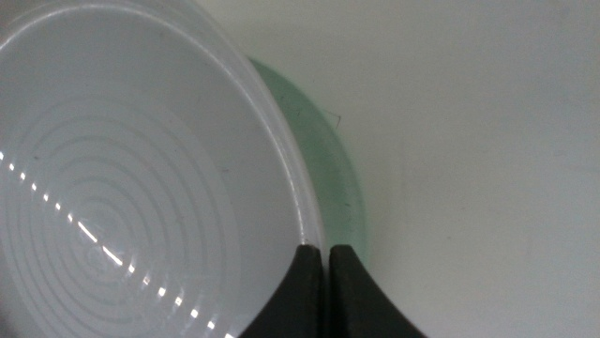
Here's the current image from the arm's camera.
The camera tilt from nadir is 18 degrees.
